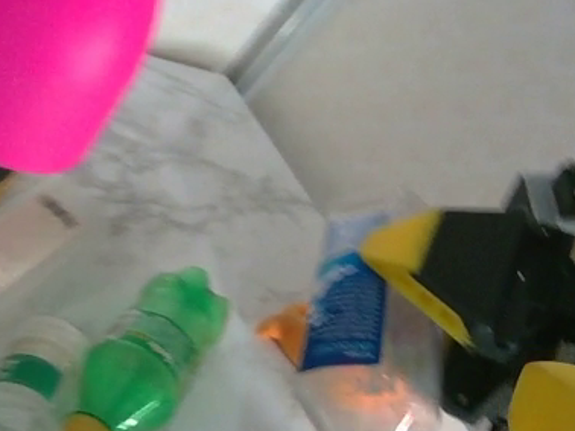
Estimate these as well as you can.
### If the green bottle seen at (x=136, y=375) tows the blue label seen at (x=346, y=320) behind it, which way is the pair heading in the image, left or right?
left

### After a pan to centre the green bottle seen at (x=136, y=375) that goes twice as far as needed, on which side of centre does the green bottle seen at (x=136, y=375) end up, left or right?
right

